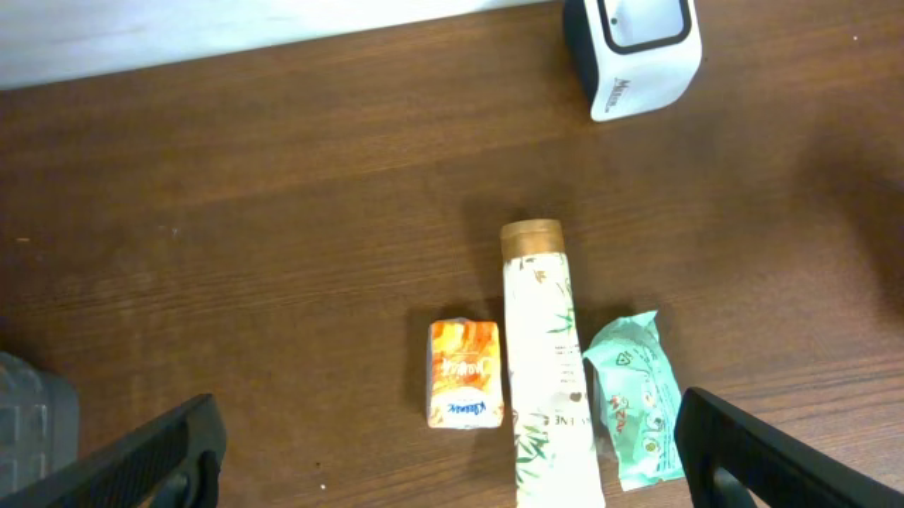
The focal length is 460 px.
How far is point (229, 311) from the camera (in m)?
0.372
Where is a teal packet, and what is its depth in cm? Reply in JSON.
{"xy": [636, 400], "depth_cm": 31.3}
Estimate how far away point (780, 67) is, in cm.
44.0
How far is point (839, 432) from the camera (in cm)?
35.4
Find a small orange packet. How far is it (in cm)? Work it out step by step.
Position in the image: (466, 404)
Endpoints: (466, 321), (466, 428)
Size in pixels = 428 - 321 = 107 px
Actual size: about 7.7 cm
Depth = focal length * actual size / size in pixels = 460 * 7.7 / 107 = 33.1 cm
